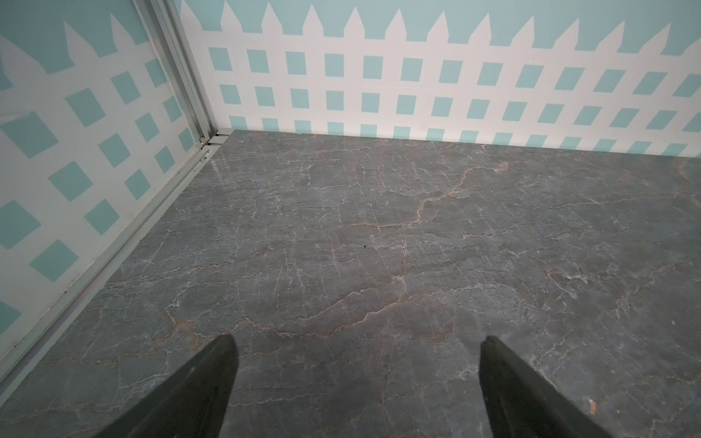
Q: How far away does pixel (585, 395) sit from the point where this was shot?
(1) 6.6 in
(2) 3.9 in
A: 1
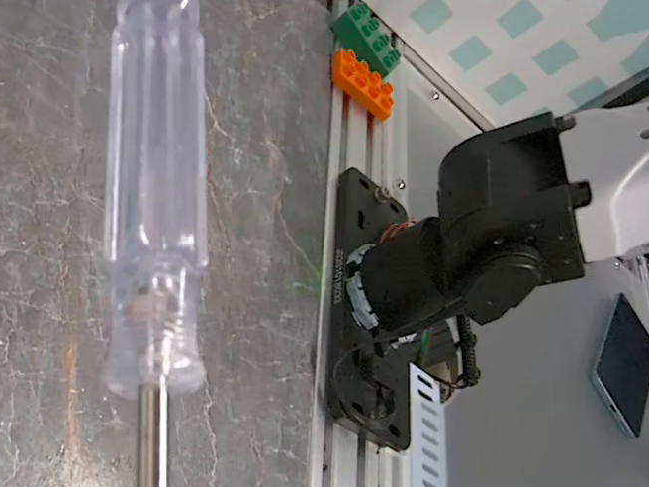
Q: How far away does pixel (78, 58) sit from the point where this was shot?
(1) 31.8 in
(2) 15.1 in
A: 2
